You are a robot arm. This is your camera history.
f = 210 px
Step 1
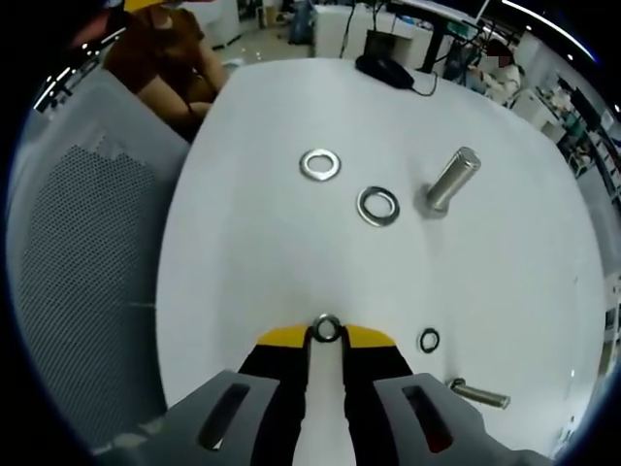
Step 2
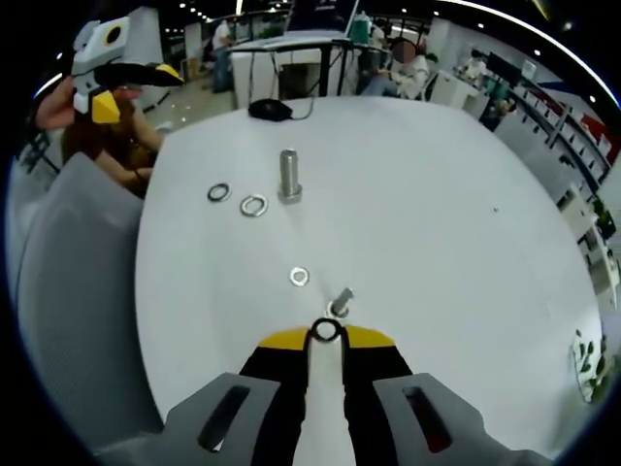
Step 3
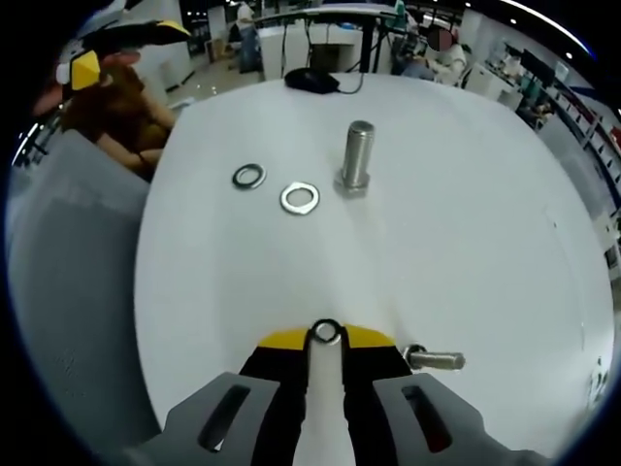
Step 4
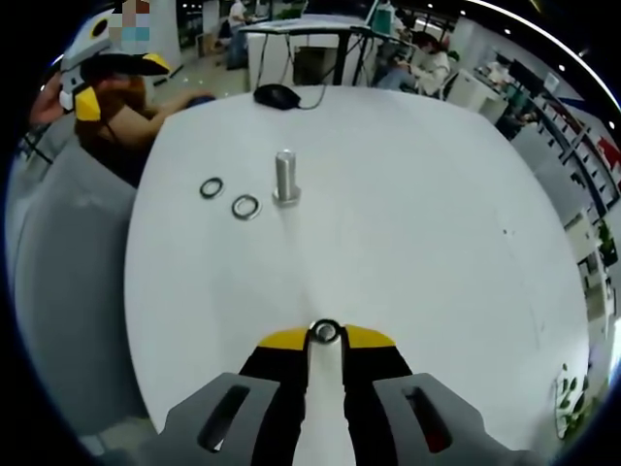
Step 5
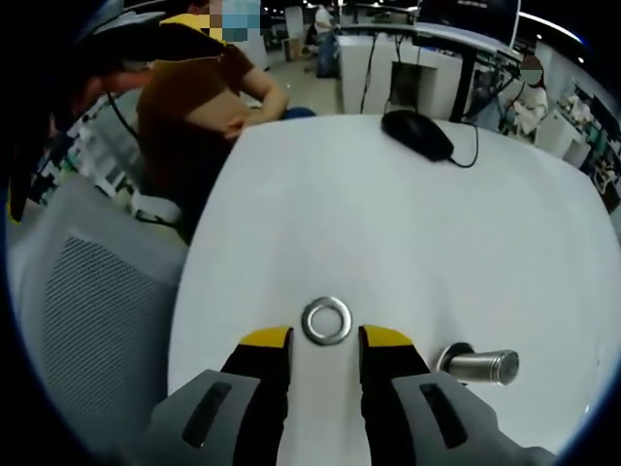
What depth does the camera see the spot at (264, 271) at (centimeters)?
16.6
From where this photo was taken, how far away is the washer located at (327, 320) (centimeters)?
13.9
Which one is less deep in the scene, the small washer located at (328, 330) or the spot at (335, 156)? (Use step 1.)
small washer located at (328, 330)
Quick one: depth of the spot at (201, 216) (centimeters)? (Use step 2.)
24.1
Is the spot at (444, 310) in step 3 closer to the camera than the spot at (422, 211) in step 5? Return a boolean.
true
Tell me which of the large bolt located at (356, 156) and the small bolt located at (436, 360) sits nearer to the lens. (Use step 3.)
small bolt
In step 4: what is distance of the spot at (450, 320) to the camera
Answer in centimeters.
18.8
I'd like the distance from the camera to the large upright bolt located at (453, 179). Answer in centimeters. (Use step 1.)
11.6
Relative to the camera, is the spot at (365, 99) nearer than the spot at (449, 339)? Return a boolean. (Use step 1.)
false
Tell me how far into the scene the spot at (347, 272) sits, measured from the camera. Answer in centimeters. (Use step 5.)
15.7
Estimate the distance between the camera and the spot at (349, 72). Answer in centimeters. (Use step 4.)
146.1
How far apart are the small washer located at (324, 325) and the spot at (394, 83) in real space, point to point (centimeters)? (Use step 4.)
197.0
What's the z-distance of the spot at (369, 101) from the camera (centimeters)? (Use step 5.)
146.2
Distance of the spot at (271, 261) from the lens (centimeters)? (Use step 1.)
14.1
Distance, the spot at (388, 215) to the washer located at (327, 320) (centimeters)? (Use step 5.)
10.8
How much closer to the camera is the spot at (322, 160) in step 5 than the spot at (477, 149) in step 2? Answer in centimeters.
19.5
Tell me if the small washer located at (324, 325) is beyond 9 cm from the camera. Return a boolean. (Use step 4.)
true
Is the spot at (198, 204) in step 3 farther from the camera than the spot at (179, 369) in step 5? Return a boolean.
true
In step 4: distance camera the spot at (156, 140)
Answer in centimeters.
29.1
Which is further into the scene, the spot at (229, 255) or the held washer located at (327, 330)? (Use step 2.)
spot at (229, 255)
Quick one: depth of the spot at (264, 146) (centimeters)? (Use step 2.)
32.8
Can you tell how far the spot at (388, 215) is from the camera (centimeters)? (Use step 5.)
18.1
